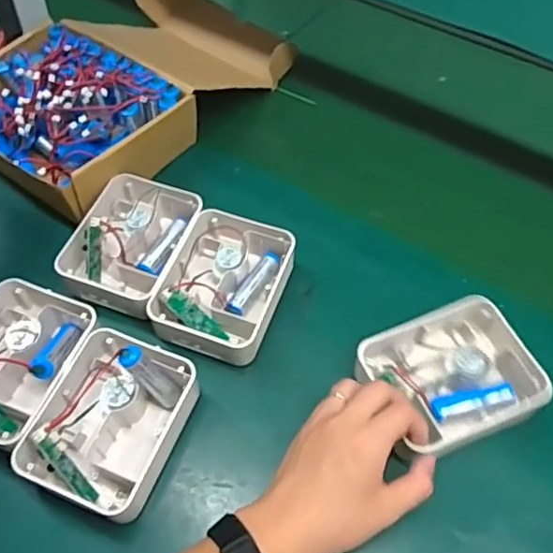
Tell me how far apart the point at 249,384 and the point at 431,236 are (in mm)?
265

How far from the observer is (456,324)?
50.6 cm

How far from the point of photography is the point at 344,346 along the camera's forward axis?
53.0 centimetres

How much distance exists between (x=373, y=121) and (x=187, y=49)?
297 millimetres

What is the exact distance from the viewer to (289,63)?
2.419 ft

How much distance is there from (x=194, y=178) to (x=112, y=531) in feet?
1.18

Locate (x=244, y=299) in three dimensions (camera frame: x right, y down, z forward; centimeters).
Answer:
(-2.9, 2.1, 52.3)

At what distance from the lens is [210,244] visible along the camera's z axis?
565 millimetres

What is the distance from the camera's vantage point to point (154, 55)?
0.81 meters

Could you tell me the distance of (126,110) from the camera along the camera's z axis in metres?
0.59

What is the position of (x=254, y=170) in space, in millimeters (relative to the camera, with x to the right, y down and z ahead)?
(-25, -120, 660)

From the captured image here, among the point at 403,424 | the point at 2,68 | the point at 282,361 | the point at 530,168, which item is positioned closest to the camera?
the point at 403,424

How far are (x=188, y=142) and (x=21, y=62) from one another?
0.20 m

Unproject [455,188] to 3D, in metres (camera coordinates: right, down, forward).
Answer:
(0.205, -0.101, 0.668)

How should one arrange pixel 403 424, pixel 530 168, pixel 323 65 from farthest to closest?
pixel 323 65
pixel 530 168
pixel 403 424

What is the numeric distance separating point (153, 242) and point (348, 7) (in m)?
0.55

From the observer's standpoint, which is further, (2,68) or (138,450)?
(2,68)

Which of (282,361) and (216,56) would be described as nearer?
(282,361)

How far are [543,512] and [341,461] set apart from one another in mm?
179

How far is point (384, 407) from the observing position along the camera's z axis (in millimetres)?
411

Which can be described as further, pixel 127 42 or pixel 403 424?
pixel 127 42

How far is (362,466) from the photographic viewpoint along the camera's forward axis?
0.38 meters

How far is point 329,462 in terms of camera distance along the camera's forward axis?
0.38 metres
